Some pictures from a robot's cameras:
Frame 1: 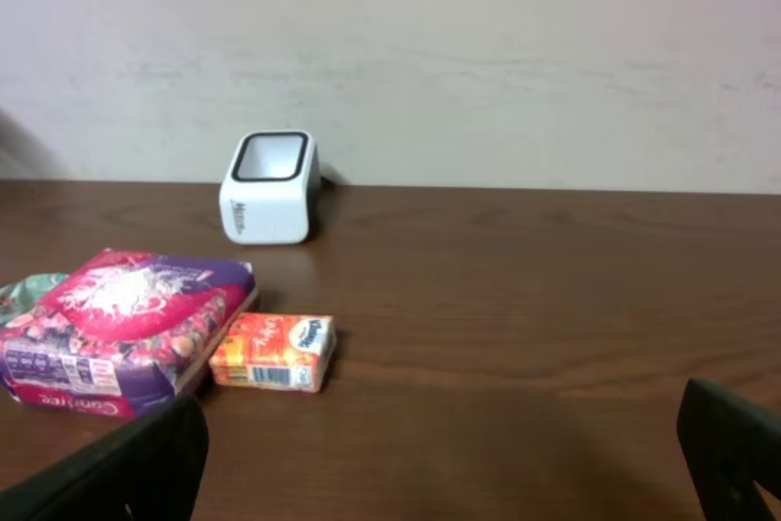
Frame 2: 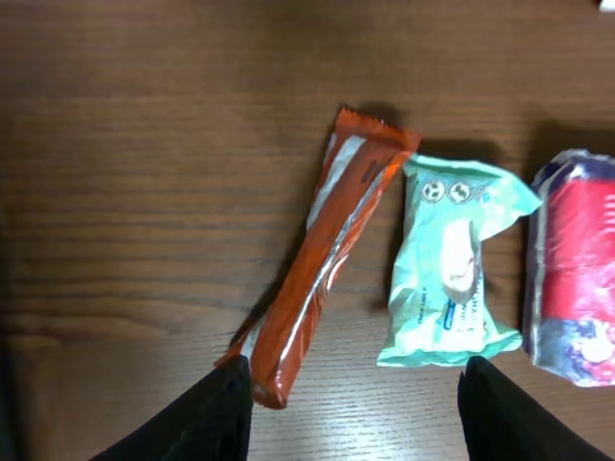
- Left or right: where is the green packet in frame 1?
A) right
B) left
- B
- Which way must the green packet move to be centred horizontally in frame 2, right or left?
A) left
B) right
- A
